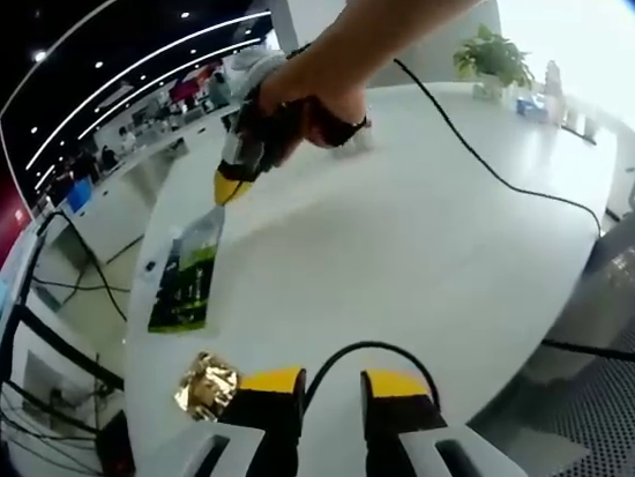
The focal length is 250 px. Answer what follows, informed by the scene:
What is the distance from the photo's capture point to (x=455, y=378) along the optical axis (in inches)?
5.05

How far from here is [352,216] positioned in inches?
11.27

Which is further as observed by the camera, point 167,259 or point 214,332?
point 167,259

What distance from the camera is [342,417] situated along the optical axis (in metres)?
0.131

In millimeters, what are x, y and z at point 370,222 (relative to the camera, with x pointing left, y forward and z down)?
(-59, 272, -19)

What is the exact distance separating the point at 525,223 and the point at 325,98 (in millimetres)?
259

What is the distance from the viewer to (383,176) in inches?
13.55

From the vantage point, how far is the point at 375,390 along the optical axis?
0.082 meters

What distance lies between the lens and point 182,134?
1907 millimetres

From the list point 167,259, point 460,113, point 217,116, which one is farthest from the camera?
point 217,116

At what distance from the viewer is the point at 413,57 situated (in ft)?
7.095

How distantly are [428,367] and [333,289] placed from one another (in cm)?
10.7

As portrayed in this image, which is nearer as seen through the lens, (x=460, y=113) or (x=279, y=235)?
(x=279, y=235)

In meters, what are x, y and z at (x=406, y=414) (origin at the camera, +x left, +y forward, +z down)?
(-0.030, 0.065, 0.061)

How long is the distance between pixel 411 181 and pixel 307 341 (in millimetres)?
252

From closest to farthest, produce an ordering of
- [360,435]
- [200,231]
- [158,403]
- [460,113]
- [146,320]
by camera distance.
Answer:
1. [360,435]
2. [158,403]
3. [146,320]
4. [200,231]
5. [460,113]

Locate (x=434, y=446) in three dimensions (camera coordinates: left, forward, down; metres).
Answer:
(-0.033, 0.046, 0.060)

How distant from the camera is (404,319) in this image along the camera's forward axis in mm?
175

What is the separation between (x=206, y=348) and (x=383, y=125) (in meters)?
0.576

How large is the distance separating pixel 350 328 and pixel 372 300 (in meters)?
0.031

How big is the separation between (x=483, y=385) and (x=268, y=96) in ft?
0.959

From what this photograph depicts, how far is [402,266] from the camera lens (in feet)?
0.704

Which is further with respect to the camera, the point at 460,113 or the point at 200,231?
the point at 460,113
